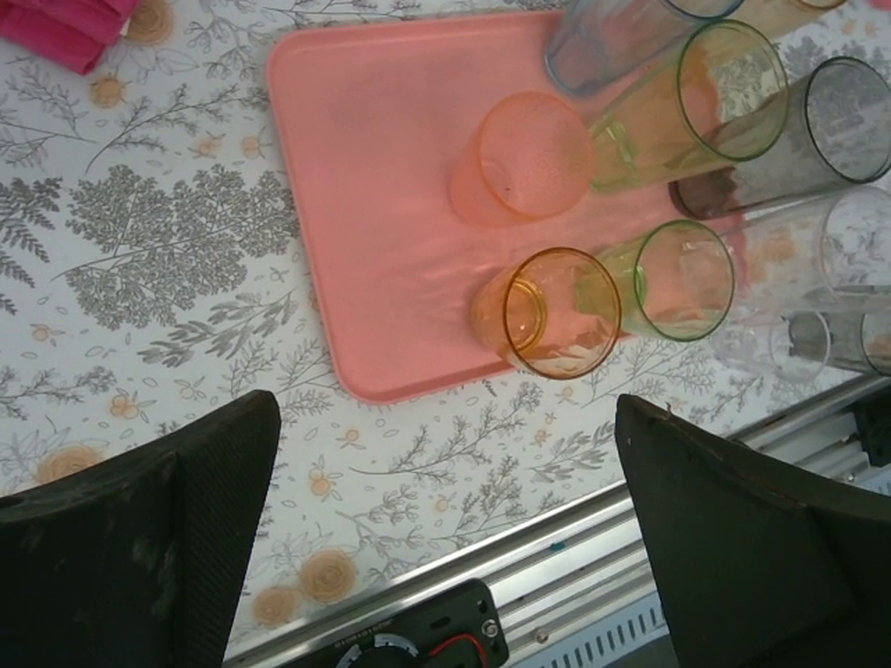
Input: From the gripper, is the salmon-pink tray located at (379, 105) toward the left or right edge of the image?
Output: left
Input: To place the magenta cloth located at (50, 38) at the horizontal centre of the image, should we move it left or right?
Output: right
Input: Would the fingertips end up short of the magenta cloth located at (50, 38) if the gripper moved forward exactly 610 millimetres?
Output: no
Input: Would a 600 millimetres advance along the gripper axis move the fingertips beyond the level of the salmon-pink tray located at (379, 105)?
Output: yes
